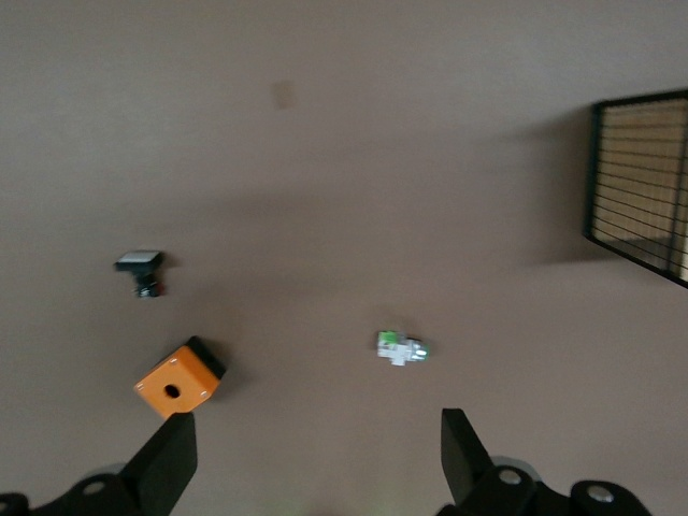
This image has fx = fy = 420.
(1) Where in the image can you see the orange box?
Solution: (180,378)
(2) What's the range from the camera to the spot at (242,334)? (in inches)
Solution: 23.0
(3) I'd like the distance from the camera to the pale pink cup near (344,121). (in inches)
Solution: no pale pink cup in view
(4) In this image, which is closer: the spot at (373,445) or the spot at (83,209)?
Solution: spot at (83,209)
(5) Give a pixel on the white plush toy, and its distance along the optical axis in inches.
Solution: no white plush toy in view
